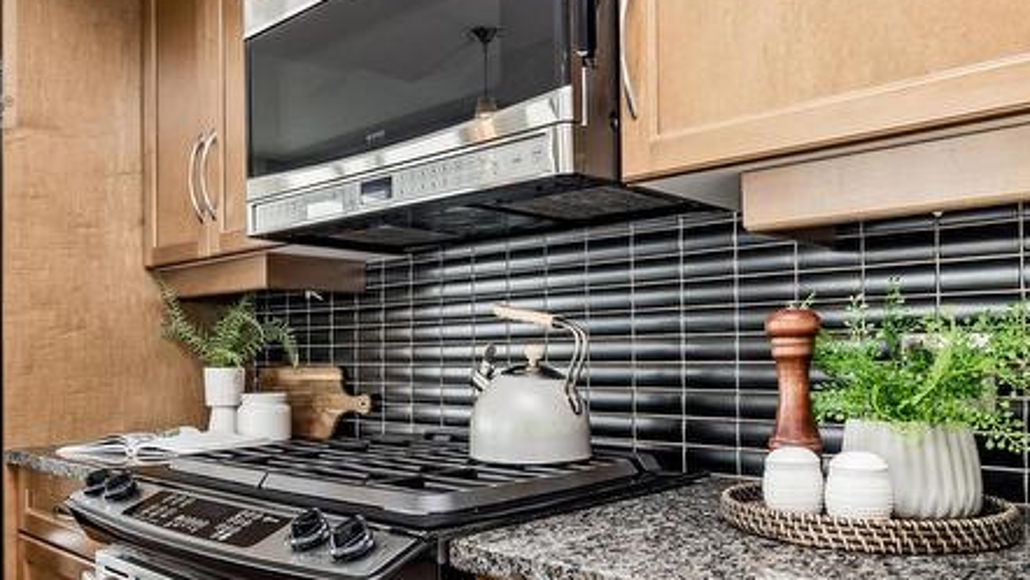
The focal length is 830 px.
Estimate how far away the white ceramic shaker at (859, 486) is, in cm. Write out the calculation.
Edge pixels: (824, 487), (892, 487)
Physical span ≈ 7.0 cm
Apparent span = 892 − 824 = 68 px
Depth = focal length × physical span ÷ apparent span = 830 × 7.0 ÷ 68 = 85.4 cm
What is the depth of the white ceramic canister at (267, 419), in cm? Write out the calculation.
Edge pixels: (237, 416), (291, 416)
Physical span ≈ 12.8 cm
Apparent span = 291 − 237 = 54 px
Depth = focal length × physical span ÷ apparent span = 830 × 12.8 ÷ 54 = 196.7 cm
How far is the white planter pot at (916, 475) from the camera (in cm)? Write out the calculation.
Edge pixels: (841, 449), (980, 459)
Physical span ≈ 14.8 cm
Apparent span = √((980 − 841)² + (459 − 449)²) = 139 px
Depth = focal length × physical span ÷ apparent span = 830 × 14.8 ÷ 139 = 88.4 cm
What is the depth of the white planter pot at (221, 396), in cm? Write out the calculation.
Edge pixels: (223, 366), (223, 433)
Physical span ≈ 16.4 cm
Apparent span = 433 − 366 = 67 px
Depth = focal length × physical span ÷ apparent span = 830 × 16.4 ÷ 67 = 203.2 cm
